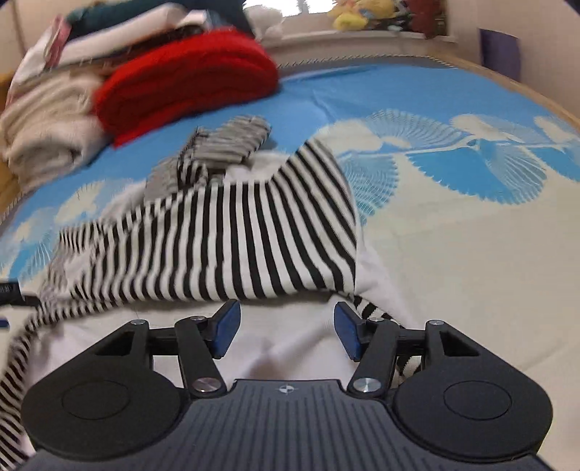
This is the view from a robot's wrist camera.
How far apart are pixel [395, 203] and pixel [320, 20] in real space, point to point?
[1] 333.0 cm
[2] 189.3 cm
2

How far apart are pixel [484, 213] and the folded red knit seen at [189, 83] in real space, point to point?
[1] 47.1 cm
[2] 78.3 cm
2

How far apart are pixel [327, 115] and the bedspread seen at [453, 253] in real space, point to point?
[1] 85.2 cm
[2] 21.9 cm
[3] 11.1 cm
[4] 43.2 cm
4

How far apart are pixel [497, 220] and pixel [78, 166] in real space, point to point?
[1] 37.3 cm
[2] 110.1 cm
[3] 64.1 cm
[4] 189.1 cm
2

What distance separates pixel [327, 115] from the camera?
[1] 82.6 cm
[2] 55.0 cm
2

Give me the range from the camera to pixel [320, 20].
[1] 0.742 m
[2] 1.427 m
2

